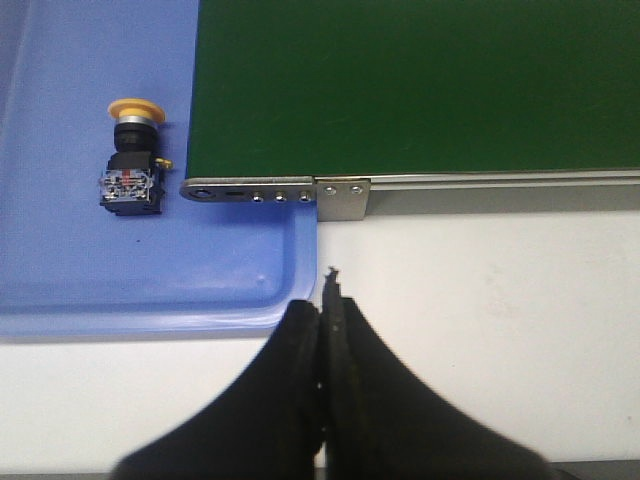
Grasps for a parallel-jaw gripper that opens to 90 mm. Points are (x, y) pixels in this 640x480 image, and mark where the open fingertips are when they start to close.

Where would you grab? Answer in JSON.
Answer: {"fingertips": [[101, 152], [181, 143]]}

